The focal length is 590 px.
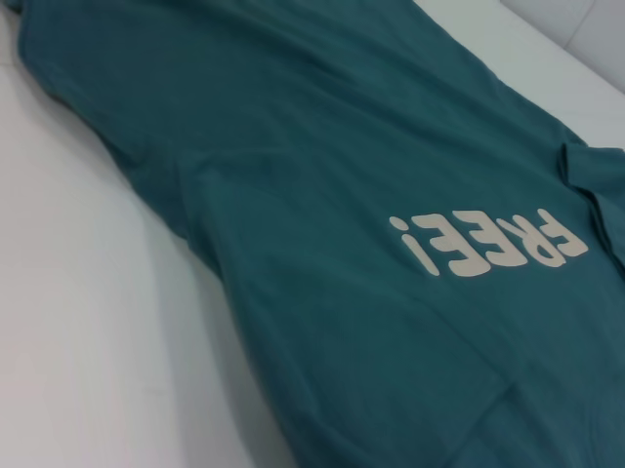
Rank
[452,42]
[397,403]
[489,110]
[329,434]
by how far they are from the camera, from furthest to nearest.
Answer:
[452,42] > [489,110] > [397,403] > [329,434]

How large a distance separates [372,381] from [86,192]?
0.16 meters

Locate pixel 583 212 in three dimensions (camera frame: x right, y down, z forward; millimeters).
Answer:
(220, -20, 478)

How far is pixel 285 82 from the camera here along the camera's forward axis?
454mm

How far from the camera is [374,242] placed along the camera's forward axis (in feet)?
1.11

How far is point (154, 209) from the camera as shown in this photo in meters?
0.29

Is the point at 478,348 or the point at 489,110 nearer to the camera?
the point at 478,348

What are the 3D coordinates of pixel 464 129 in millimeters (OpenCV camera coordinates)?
(136, -94, 515)

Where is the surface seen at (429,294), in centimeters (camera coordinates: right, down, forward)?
(6.6, 3.1, 31.9)

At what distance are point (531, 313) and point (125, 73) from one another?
0.28 meters

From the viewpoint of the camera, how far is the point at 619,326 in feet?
1.23

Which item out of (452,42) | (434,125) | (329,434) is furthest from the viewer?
(452,42)

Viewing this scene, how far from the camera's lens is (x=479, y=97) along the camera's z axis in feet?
1.91

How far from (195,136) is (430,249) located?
155 millimetres

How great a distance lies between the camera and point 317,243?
317 mm

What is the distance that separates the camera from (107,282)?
0.25 meters

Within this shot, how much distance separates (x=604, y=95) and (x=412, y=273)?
24.64 inches

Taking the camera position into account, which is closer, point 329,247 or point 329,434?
point 329,434

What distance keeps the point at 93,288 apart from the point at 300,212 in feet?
0.41

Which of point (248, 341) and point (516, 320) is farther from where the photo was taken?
point (516, 320)

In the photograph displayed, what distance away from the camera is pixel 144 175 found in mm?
300

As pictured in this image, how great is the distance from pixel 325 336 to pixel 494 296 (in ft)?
0.43

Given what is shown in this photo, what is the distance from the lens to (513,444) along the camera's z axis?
0.26m
